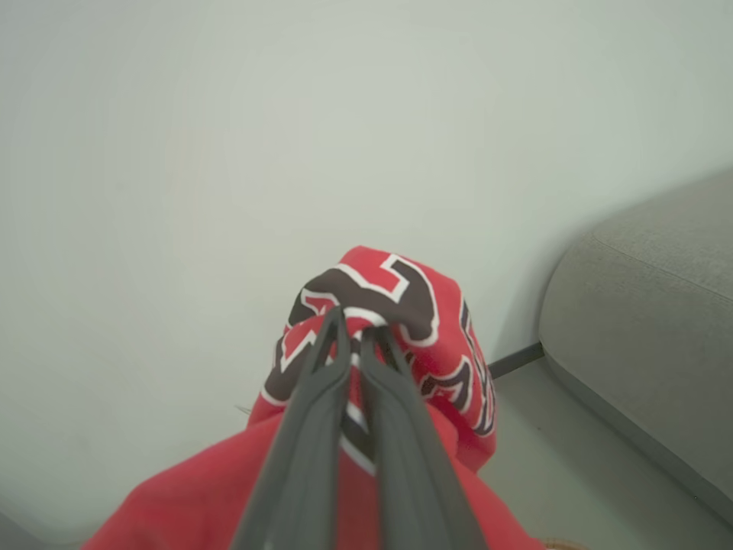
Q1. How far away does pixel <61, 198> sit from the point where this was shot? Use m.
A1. 0.34 m

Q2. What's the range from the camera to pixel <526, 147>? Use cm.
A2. 52 cm

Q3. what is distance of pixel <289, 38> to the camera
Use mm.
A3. 351 mm

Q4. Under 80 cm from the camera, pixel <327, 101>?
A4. yes

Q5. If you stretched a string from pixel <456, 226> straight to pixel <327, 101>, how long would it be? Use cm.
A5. 26 cm

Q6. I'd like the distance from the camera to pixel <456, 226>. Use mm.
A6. 541 mm

